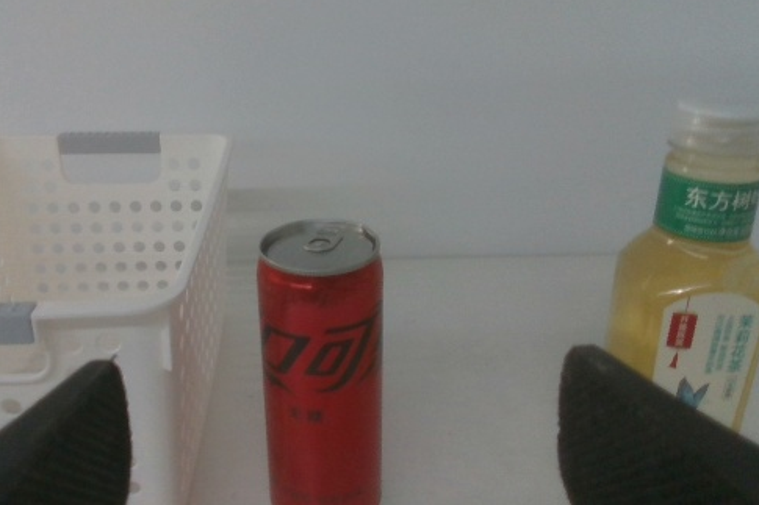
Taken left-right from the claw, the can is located 0.005 metres to the left.
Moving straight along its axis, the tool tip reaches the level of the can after 0.153 metres.
